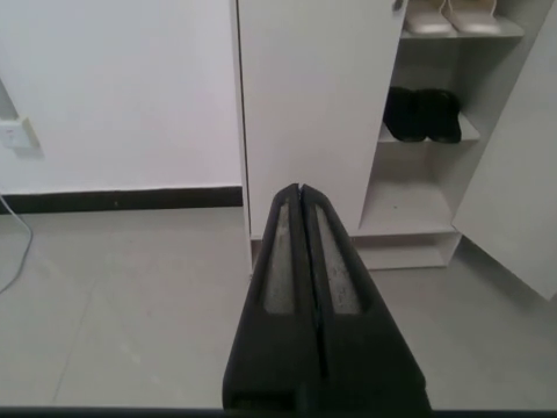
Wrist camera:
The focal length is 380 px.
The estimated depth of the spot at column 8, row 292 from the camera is 101.5cm.
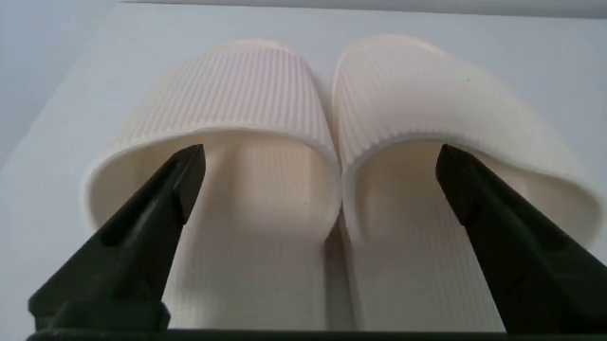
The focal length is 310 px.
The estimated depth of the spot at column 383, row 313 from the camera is 12.5cm.
